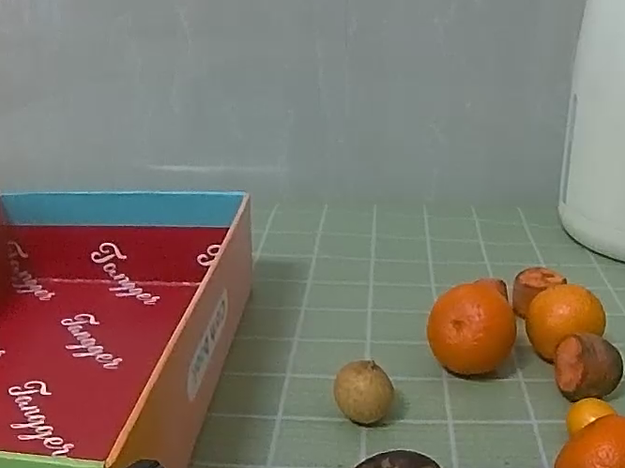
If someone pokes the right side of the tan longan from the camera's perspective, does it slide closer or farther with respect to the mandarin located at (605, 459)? farther
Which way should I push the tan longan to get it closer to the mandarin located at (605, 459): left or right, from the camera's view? right
